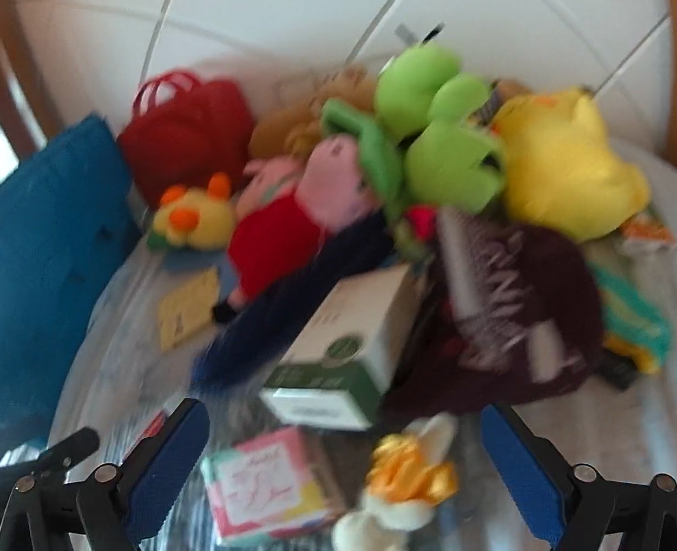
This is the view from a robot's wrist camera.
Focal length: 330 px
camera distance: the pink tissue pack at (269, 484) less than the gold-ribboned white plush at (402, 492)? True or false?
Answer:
False
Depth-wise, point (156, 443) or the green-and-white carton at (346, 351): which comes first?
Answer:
Point (156, 443)
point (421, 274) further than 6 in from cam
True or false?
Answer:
True
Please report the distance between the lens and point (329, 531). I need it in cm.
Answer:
18.8 cm
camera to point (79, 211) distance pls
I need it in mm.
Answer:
428 mm
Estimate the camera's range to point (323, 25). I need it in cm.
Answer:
50.2 cm
